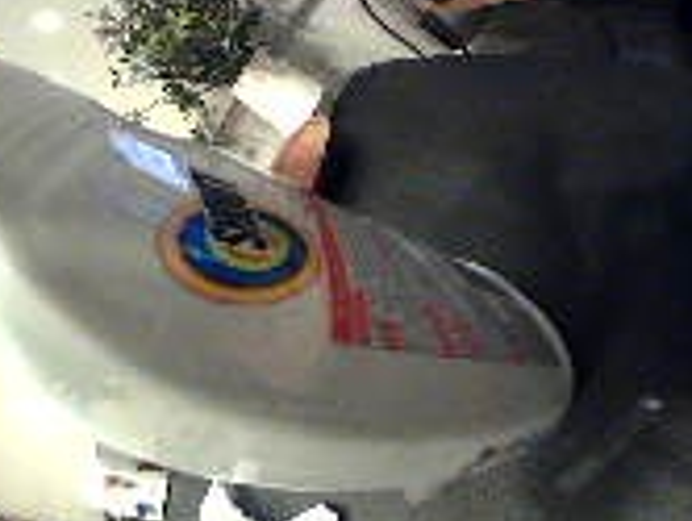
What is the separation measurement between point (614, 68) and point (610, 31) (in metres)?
0.437

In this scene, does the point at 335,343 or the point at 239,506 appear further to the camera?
the point at 239,506

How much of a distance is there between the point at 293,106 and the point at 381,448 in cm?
49.9

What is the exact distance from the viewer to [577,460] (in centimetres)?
9.0

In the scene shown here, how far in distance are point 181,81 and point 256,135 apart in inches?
8.12

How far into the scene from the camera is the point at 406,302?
67mm

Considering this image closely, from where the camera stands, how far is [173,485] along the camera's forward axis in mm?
499

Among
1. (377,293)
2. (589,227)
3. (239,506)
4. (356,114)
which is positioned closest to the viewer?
(377,293)

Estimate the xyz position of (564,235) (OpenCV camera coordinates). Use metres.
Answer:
(0.106, -0.012, 0.130)

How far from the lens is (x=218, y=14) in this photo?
1.129 ft

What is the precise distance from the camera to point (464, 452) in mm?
59

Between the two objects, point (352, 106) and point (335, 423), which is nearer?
point (335, 423)

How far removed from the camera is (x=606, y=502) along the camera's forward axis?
2.86 inches

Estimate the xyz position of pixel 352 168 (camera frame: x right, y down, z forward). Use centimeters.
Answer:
(0.6, -10.4, 34.9)

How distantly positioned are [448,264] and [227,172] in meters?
0.086

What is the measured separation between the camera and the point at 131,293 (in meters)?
0.032

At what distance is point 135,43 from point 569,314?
59.5cm

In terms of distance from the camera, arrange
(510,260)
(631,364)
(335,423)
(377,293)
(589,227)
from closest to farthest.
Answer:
(335,423)
(377,293)
(631,364)
(589,227)
(510,260)

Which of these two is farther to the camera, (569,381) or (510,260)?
(510,260)

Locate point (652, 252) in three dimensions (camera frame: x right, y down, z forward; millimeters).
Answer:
(126, -3, 93)

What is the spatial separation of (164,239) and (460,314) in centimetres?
6.9

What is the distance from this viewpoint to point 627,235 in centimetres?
10.4

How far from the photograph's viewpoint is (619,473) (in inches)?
2.93
